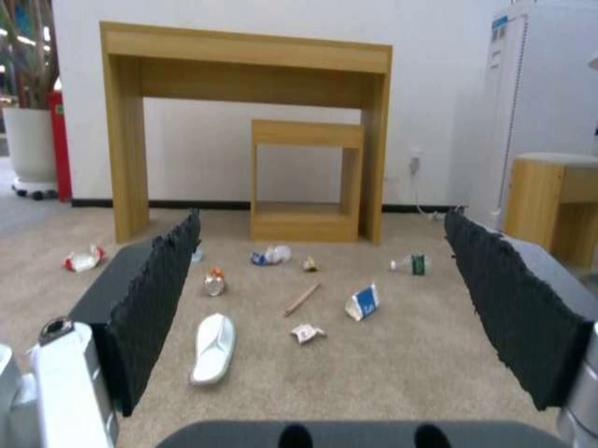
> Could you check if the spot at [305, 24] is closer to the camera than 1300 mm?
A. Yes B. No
B. No
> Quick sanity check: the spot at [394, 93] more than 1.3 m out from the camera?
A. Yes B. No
A. Yes
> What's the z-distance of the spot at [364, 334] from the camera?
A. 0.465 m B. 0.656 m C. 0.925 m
C. 0.925 m
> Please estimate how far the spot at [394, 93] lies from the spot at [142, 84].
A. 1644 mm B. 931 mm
A. 1644 mm
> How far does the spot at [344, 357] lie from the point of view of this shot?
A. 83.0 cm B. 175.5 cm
A. 83.0 cm
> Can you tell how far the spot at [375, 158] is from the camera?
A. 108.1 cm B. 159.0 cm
B. 159.0 cm
